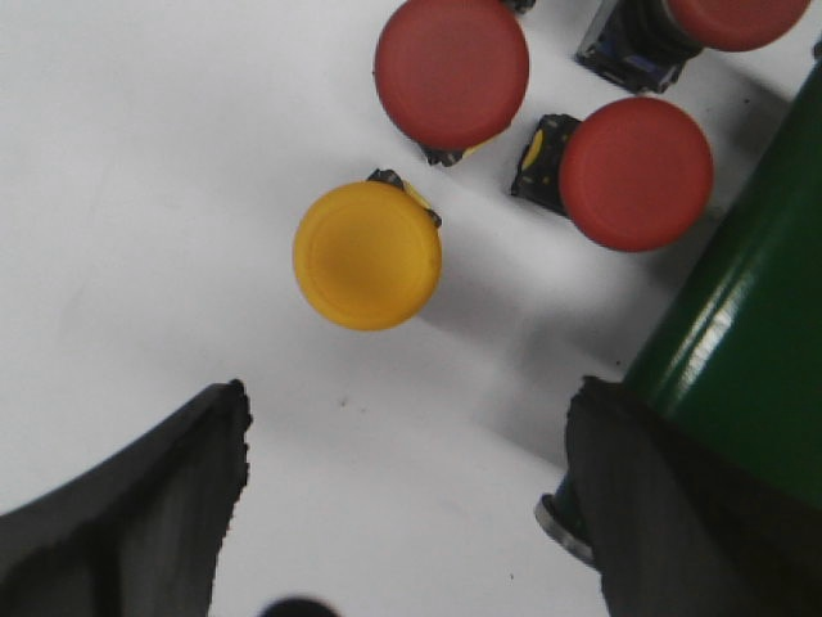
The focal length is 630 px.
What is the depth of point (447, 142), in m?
0.157
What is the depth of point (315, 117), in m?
0.227
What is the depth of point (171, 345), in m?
0.238
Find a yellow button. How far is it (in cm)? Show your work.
Location: (366, 243)
Opposite edges: (314, 204), (420, 309)
Span in the image = sqrt((420 - 314)^2 + (309 - 204)^2) = 149 px
Actual span: about 3.8 cm
Depth = focal length * actual span / span in the image = 630 * 3.8 / 149 = 16.1 cm
